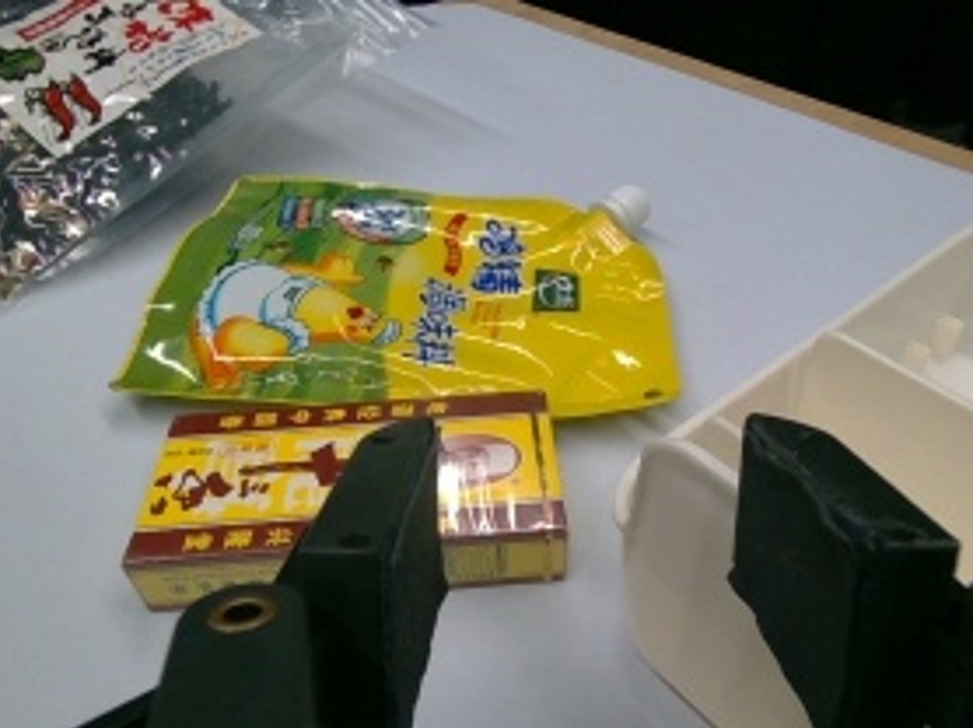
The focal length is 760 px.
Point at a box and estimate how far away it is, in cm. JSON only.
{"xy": [250, 467], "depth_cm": 22.6}
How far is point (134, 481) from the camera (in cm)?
25.2
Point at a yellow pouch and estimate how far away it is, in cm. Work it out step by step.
Location: (348, 292)
Opposite edges: (159, 286), (666, 305)
Apparent size = √((666 − 159)² + (305 − 286)²) = 507 px
True size ≈ 20.0 cm
Distance = focal length × true size ÷ apparent size = 760 × 20.0 ÷ 507 = 30.0 cm
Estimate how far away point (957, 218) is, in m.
0.373
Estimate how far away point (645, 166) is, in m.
0.417
